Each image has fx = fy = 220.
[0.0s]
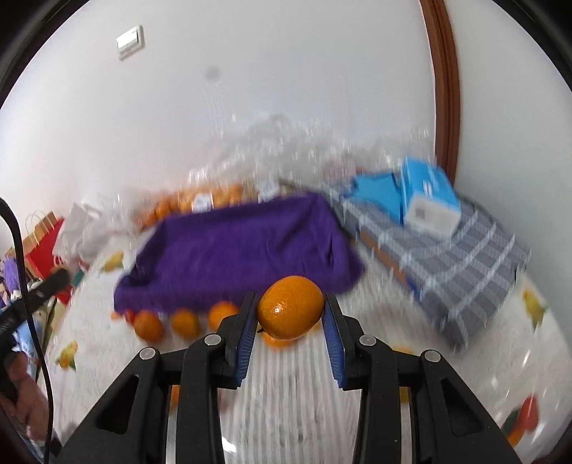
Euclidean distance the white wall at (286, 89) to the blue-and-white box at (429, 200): 393 mm
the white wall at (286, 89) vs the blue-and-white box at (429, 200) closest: the blue-and-white box
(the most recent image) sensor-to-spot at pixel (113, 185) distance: 513 mm
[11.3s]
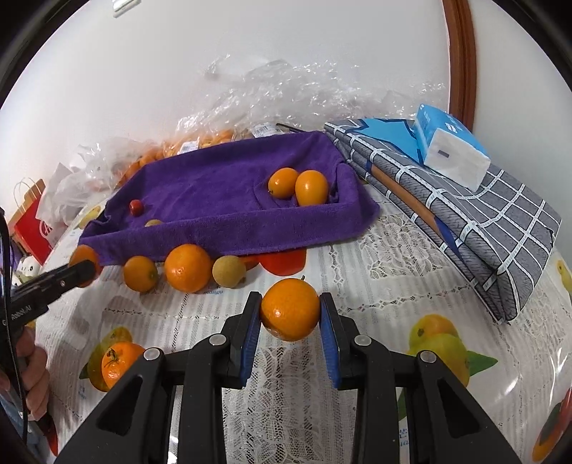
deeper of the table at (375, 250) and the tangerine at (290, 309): the table
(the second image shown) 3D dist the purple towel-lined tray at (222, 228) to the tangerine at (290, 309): 98 mm
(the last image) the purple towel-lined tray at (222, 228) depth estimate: 170 mm
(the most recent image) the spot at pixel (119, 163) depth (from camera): 336 mm
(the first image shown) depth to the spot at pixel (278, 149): 469 mm
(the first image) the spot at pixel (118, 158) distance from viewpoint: 466 mm
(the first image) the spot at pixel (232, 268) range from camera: 313 mm
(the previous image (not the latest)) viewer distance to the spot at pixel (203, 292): 240 mm
